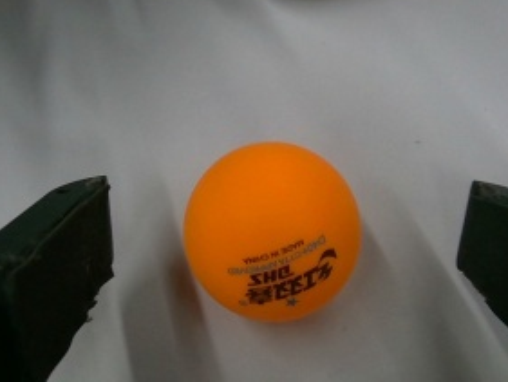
Query: I'd like to know the width of the orange ball located at [270, 216]. Measure in mm. Answer in JSON.
Result: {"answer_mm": 37}
Query: What's the camera's distance to the orange ball located at [270, 216] (mm)? Answer in JSON.
Result: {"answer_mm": 74}
